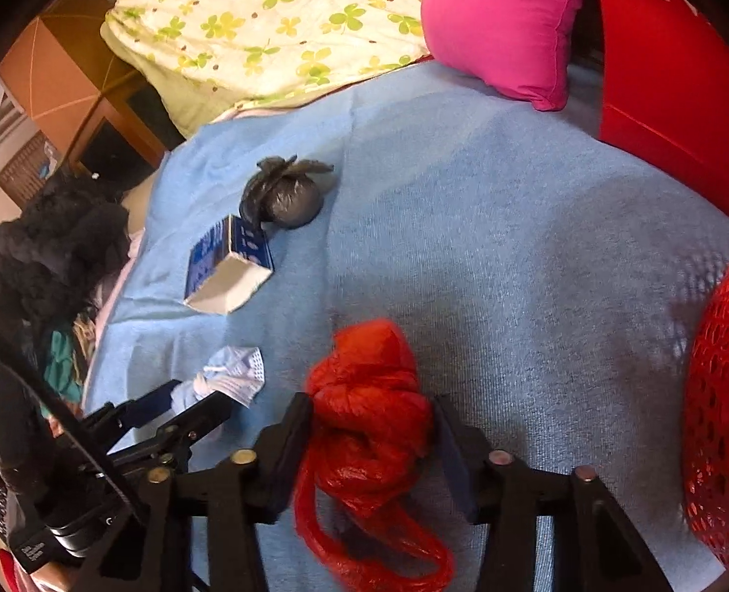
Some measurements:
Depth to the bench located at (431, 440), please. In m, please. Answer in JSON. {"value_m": null}
Tell me the distance from the viewpoint to the knotted red plastic bag located at (368, 391). In m, please. Answer in JSON. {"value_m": 0.106}
